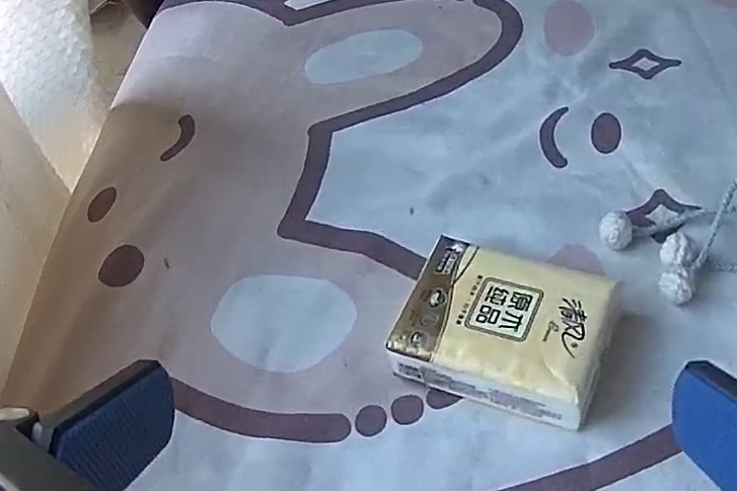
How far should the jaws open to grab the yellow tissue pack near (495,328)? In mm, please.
73
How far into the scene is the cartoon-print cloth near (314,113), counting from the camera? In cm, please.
39.0
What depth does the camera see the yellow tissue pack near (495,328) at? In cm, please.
26.1
